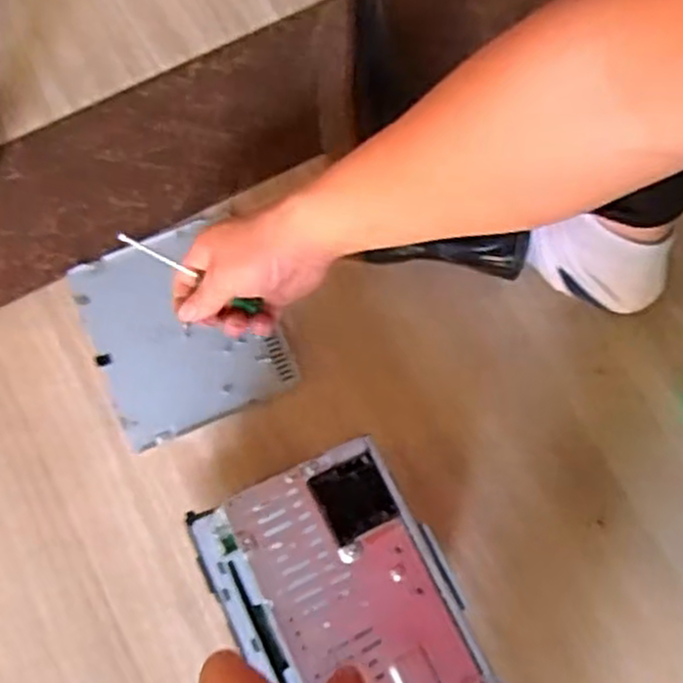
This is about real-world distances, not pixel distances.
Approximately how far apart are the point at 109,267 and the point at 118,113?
0.15 metres

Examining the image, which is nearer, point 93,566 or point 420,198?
point 420,198

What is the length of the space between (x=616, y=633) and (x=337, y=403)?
0.28 m

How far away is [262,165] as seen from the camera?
73.8 cm

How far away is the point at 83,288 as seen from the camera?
0.68 meters

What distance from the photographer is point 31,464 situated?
63.0cm

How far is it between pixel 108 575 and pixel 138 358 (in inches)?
7.16

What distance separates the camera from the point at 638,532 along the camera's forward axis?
0.67m

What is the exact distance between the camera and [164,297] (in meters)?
0.68

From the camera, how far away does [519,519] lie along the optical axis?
25.72 inches

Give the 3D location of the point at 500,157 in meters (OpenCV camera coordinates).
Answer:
(0.080, -0.093, 0.406)

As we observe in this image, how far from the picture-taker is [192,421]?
0.65 metres

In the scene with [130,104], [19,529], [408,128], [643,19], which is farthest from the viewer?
[130,104]

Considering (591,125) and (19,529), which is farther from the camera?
(19,529)

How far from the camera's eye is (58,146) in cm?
71.7

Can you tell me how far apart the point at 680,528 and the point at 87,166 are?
2.000ft

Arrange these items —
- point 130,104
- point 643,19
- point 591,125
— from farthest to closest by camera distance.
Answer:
point 130,104
point 591,125
point 643,19

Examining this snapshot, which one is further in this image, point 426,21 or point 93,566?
point 426,21

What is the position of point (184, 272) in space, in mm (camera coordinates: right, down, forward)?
(-117, -51, 575)

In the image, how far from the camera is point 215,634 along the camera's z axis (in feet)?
1.98

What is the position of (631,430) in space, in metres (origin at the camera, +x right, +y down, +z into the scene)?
(0.247, 0.076, 0.689)

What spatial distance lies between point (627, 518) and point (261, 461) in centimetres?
30.8

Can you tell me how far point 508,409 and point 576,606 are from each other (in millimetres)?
166
